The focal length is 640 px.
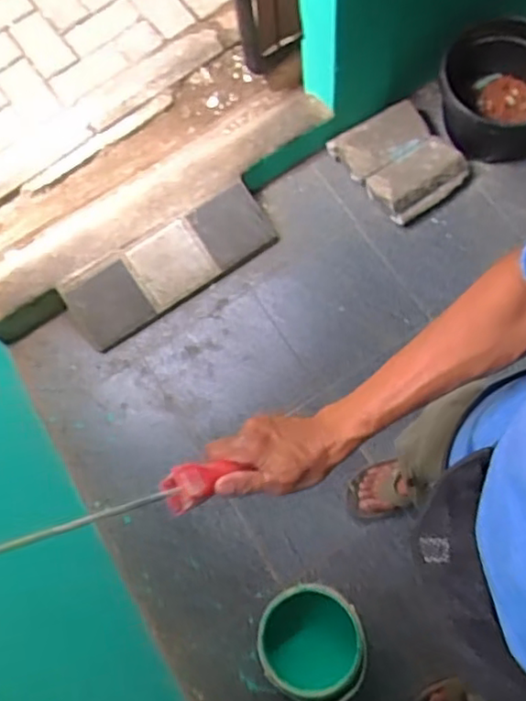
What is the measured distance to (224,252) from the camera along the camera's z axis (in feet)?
5.07

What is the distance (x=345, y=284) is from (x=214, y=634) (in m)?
0.84

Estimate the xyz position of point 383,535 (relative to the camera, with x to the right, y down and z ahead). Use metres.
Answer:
(0.255, 0.393, 1.350)

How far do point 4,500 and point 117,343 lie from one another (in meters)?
0.49

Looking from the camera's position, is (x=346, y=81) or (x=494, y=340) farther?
(x=346, y=81)

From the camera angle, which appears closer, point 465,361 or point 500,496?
point 500,496

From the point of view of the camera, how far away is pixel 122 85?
171.0cm

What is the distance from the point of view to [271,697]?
1273 millimetres

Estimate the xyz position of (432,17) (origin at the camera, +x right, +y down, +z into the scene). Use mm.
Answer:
(398, -783, 1521)

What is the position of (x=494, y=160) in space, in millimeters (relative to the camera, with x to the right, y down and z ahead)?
(561, -460, 1557)

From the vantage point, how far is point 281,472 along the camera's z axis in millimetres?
551

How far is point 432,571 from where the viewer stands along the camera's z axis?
55.1cm

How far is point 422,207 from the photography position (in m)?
1.55

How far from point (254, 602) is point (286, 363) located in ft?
1.74

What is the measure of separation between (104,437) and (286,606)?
582 mm

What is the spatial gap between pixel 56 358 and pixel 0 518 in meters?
0.49

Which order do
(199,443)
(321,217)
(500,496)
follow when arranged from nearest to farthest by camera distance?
(500,496) < (199,443) < (321,217)

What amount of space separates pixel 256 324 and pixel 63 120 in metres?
0.75

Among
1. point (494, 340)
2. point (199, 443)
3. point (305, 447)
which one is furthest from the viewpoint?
point (199, 443)

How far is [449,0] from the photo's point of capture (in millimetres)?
1505

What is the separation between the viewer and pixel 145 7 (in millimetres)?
1793

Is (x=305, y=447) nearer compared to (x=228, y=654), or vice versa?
(x=305, y=447)

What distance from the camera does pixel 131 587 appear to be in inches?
53.67
